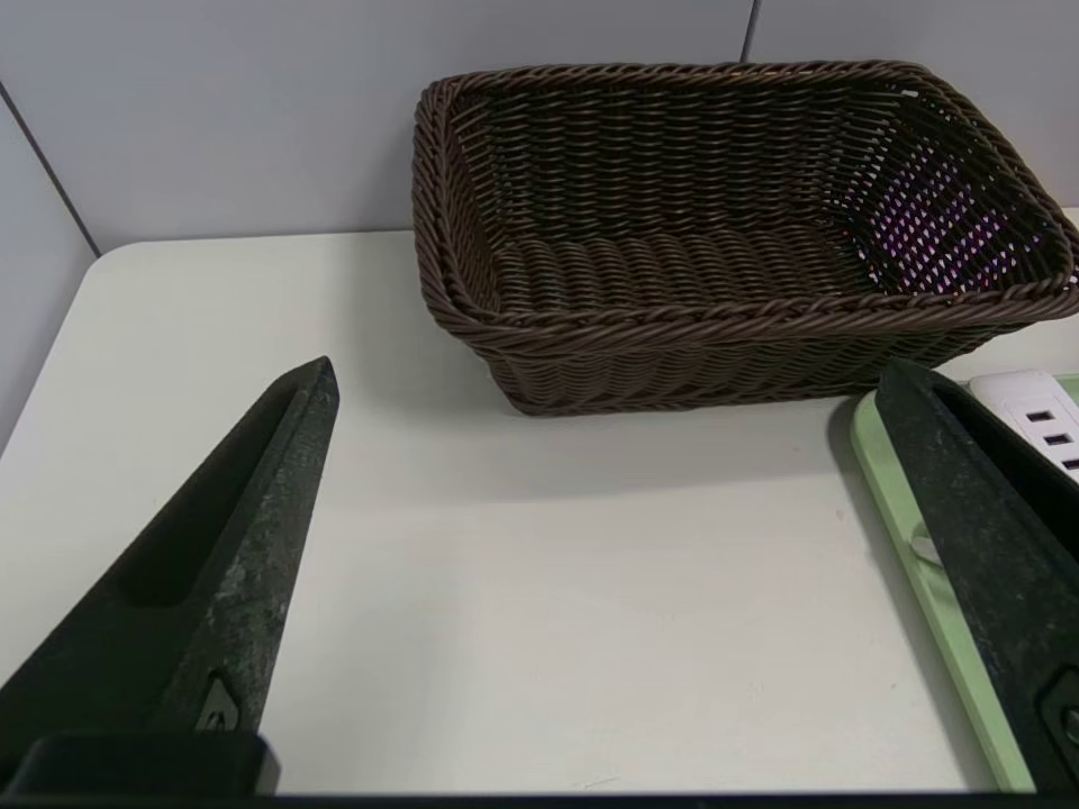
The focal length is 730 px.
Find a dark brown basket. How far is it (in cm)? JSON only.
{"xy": [728, 225], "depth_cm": 46.5}
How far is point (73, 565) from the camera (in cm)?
32.6
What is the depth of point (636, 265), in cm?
44.2
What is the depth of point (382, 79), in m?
0.402
